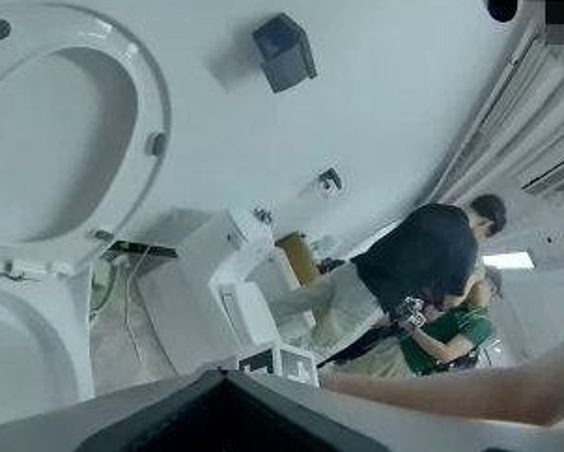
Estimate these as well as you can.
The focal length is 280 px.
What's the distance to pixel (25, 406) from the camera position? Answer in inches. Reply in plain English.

Pixel (25, 406) has a depth from the camera of 13.1 inches.

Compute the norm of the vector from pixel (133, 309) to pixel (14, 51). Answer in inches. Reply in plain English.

Measured in 3D, the distance from pixel (133, 309) to pixel (14, 51) is 48.8 inches.

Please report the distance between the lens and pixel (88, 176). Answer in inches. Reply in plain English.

In this image, the depth of pixel (88, 176) is roughly 14.2 inches.

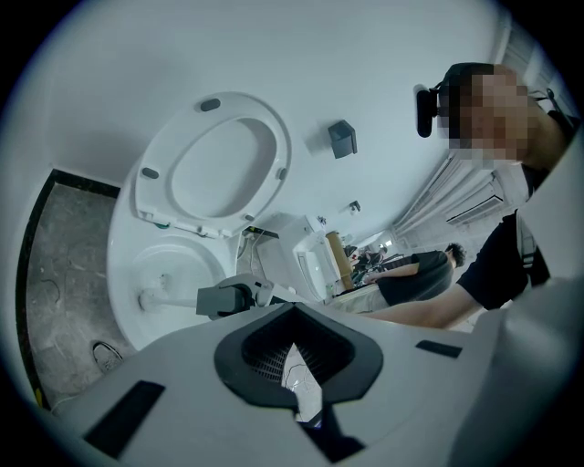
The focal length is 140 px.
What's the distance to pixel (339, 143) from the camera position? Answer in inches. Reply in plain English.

Pixel (339, 143) has a depth from the camera of 25.0 inches.

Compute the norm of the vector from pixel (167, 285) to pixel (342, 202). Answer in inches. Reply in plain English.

Measured in 3D, the distance from pixel (167, 285) to pixel (342, 202) is 66.8 inches.

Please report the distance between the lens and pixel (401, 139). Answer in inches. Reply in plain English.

In this image, the depth of pixel (401, 139) is roughly 33.1 inches.

